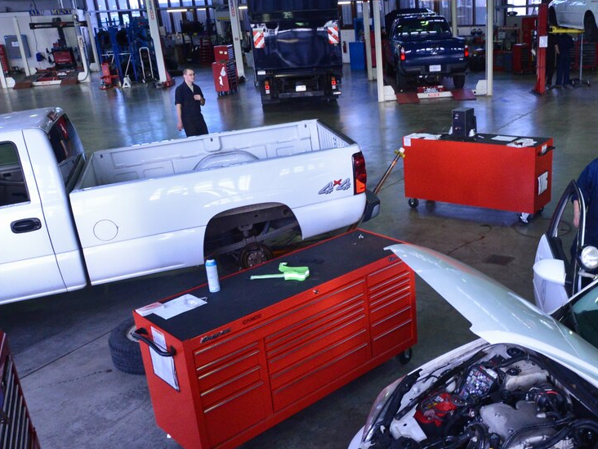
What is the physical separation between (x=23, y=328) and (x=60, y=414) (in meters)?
1.68

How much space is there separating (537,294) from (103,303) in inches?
165

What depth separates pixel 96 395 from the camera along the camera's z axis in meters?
4.79

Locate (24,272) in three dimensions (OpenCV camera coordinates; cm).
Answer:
(-206, 38, 540)

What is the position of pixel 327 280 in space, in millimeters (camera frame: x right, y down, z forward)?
(210, 349, 3932)

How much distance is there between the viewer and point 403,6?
2928cm

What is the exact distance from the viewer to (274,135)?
6.89 meters

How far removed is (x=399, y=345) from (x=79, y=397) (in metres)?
2.28

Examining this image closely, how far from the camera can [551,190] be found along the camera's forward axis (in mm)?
8084

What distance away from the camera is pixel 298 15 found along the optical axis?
17.1 metres

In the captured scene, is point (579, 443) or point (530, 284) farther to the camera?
point (530, 284)

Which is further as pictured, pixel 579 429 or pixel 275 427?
pixel 275 427

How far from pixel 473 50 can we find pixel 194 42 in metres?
15.2

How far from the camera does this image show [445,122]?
42.0ft

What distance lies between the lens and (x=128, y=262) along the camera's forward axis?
5.59 m

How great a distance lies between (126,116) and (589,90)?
1193cm

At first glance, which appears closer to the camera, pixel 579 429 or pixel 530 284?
pixel 579 429

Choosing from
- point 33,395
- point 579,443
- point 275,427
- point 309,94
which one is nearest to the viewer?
point 579,443

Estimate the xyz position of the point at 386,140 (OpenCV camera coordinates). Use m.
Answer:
(1.75, -1.57, 11.90)

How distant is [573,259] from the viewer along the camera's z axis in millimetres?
4146

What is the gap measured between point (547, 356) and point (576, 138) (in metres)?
9.64

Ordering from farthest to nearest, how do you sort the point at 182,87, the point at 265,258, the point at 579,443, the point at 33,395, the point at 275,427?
1. the point at 182,87
2. the point at 265,258
3. the point at 33,395
4. the point at 275,427
5. the point at 579,443

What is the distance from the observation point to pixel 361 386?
4453 millimetres
